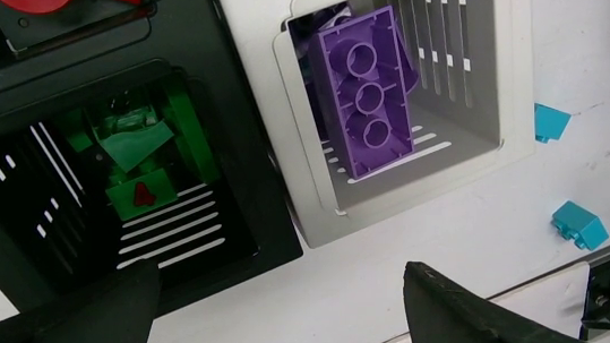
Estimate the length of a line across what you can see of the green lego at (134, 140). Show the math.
Real size ≈ 3.1 cm
Opposite edges: (112, 158), (160, 121)
Apparent size = √((160 - 112)² + (158 - 121)²) = 61 px
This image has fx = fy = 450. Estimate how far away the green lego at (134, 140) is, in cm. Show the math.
Depth = focal length × real size / apparent size = 450 × 3.1 / 61 = 22.9 cm
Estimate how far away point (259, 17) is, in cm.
13.7
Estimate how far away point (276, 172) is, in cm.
16.6
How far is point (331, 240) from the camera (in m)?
0.18
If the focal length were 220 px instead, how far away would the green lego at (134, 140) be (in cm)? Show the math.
Depth = focal length × real size / apparent size = 220 × 3.1 / 61 = 11.2 cm
